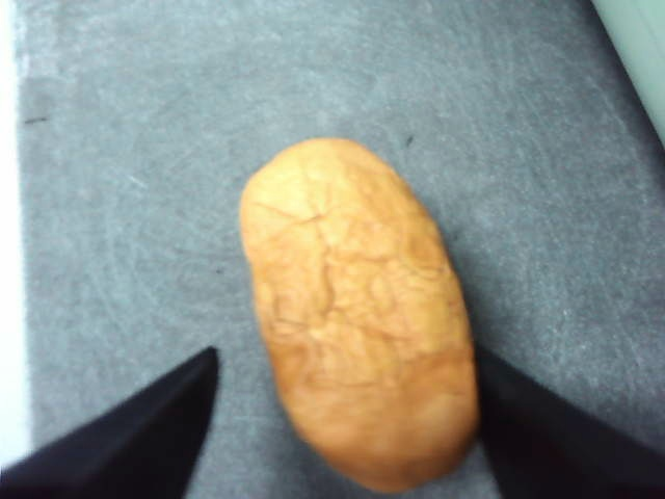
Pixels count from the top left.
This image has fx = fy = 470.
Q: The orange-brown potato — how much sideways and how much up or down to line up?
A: Needs 0.003 metres to the right and 0.021 metres up to point at the orange-brown potato.
